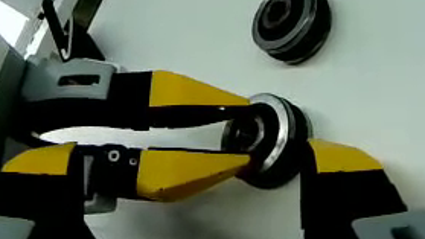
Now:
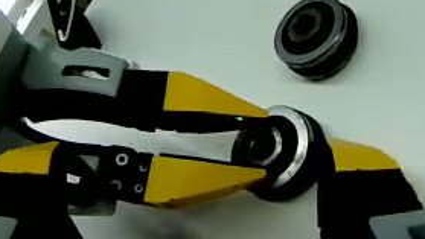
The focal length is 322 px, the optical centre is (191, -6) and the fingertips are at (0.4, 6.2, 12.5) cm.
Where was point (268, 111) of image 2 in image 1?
[250, 100]
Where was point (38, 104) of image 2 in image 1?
[39, 115]
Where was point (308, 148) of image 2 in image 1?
[289, 131]
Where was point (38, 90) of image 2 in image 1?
[38, 102]
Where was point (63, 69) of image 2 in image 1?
[58, 80]
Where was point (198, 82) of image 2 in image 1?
[180, 78]
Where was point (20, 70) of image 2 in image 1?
[20, 85]
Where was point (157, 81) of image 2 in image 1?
[143, 81]
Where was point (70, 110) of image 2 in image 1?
[70, 118]
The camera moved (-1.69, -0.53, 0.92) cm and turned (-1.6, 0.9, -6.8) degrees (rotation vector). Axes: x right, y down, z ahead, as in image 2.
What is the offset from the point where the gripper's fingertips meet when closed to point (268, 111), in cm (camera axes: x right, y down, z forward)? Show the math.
Same point in image 1: (250, 100)
Lens distortion: too large to triangulate
Estimated depth ≈ 13.6 cm
Right of the camera ≈ 3.5 cm
Down from the camera ≈ 5.3 cm
From the fingertips = (right, down, depth) - fingertips = (3.5, 5.3, 13.6) - (0.4, 6.2, 12.5) = (3.1, -0.9, 1.1) cm
Would closing now pinch that exact spot? maybe
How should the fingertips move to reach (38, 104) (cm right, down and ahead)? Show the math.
Same point in image 1: (39, 115)
Lens distortion: too large to triangulate
Estimated depth ≈ 14.6 cm
Right of the camera ≈ -7.9 cm
Down from the camera ≈ 5.7 cm
From the fingertips = (right, down, depth) - fingertips = (-7.9, 5.7, 14.6) - (0.4, 6.2, 12.5) = (-8.3, -0.5, 2.1) cm
Would closing now pinch that exact spot? no
